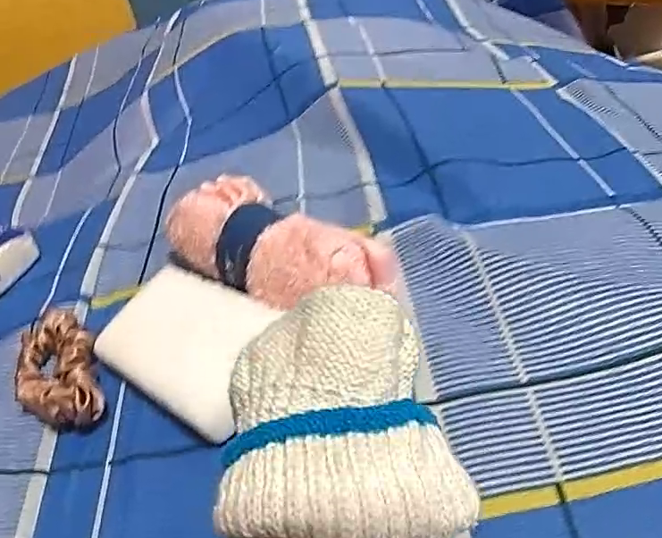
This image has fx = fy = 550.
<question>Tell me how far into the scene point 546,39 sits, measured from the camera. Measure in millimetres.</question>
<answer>Approximately 533mm.</answer>
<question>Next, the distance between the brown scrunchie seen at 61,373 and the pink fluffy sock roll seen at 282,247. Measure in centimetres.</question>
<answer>Just about 12.0cm.</answer>
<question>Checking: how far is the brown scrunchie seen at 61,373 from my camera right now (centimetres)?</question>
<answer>Close to 23.3cm.</answer>
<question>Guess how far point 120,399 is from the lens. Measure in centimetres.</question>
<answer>It's 23.1cm away.</answer>
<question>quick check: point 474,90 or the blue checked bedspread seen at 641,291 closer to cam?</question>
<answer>The blue checked bedspread seen at 641,291, it seems.</answer>
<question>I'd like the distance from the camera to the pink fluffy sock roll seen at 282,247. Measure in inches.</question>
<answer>The camera is 8.7in from the pink fluffy sock roll seen at 282,247.</answer>
